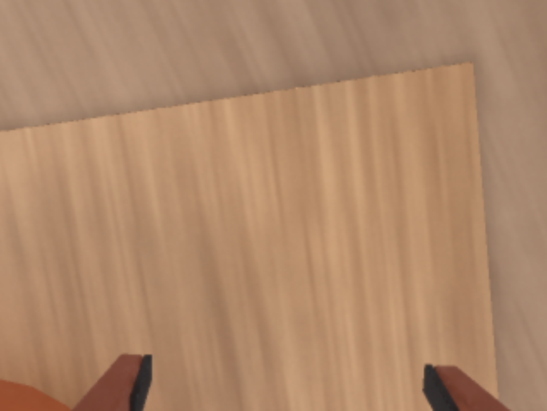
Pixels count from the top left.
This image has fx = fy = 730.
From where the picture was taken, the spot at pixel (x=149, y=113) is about 18.4 centimeters away.
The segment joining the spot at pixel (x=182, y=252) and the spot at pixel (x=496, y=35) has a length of 9.7 centimeters.
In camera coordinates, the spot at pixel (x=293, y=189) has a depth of 19.0 centimeters.
